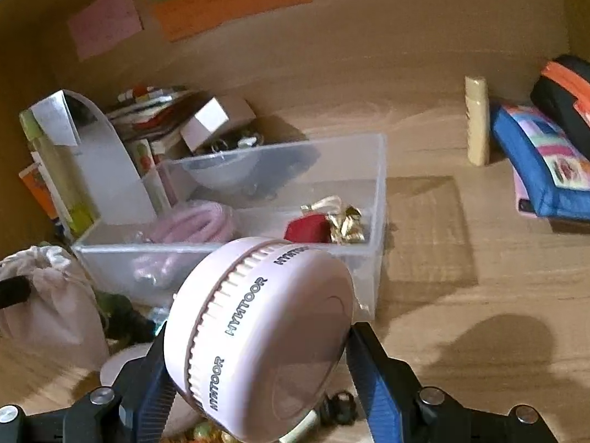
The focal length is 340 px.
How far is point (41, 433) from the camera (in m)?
0.059
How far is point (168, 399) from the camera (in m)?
0.091
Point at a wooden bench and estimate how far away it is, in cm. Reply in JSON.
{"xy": [517, 293], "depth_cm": 19.3}
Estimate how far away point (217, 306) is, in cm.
8.2
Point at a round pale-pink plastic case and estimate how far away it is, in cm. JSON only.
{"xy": [263, 342], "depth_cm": 7.4}
